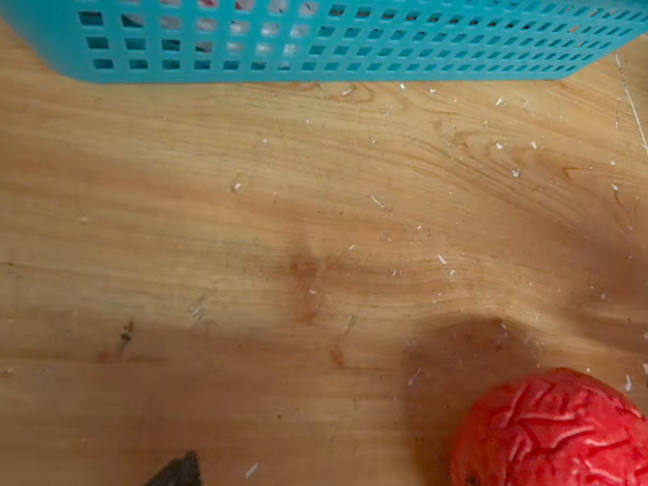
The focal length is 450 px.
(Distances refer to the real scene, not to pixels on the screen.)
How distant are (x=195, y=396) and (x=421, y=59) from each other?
0.163 meters

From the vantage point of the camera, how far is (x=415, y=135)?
22.9 cm

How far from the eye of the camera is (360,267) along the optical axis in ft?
0.643

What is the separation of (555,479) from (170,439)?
120mm

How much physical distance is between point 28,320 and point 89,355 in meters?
0.020

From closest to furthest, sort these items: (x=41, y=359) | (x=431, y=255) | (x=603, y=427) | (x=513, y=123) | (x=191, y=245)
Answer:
(x=603, y=427), (x=41, y=359), (x=191, y=245), (x=431, y=255), (x=513, y=123)

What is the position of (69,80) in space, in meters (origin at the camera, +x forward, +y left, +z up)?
(0.198, 0.093, 0.059)

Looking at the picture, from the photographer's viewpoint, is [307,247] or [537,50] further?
[537,50]

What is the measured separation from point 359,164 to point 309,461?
0.119 metres

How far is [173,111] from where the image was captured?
20.3cm

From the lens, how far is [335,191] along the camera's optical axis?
0.206m

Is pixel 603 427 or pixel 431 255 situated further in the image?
pixel 431 255

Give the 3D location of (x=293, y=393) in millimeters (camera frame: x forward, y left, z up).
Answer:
(173, 9, -51)

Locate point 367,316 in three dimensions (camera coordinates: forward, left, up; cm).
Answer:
(18.9, -2.0, -2.8)

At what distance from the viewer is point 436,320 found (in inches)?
7.67

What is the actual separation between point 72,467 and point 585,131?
29.5 centimetres

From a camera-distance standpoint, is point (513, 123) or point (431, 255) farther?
point (513, 123)

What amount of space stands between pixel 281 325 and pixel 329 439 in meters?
0.043

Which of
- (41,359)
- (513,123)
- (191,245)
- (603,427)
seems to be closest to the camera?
(603,427)

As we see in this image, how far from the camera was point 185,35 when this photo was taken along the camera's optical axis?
172mm

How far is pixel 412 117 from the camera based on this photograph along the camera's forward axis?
0.762 feet

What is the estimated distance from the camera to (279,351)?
0.177 meters

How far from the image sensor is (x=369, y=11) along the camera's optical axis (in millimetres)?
170
